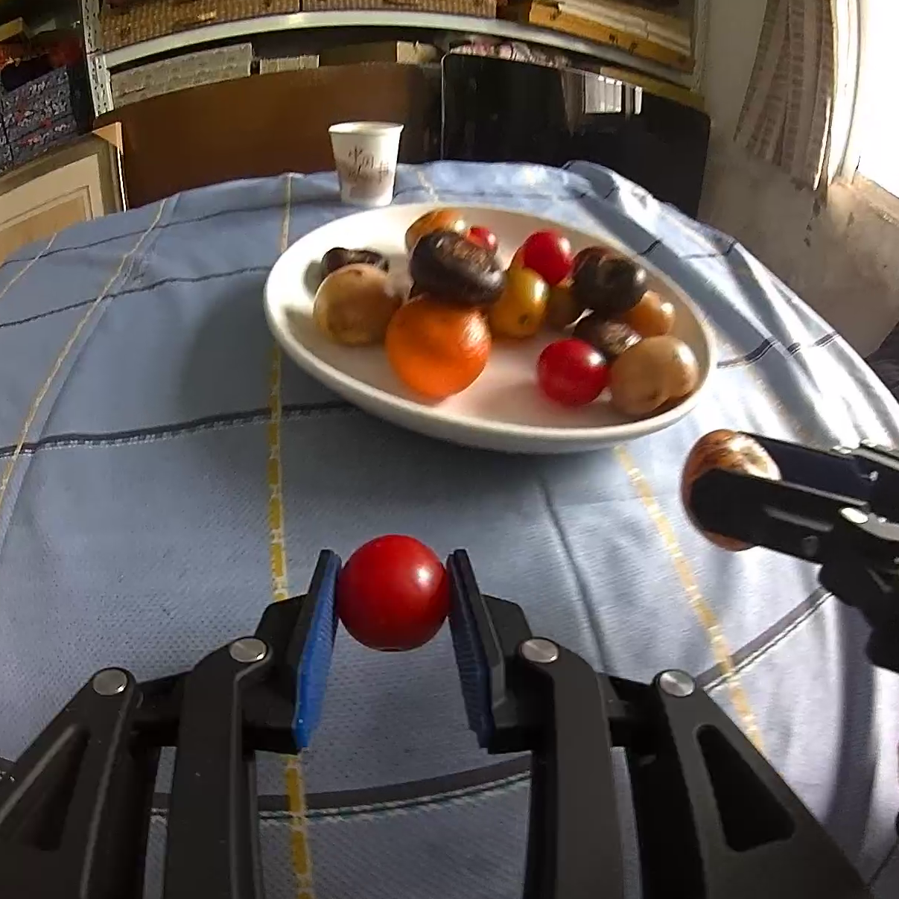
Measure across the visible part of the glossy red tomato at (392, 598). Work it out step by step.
Actual size ≈ 3.0 cm
Endpoints: (392, 534), (392, 652)
Size in pixels = 652 − 534 = 118 px
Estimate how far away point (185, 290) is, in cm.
30.0
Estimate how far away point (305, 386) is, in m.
0.224
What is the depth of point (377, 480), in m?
0.186
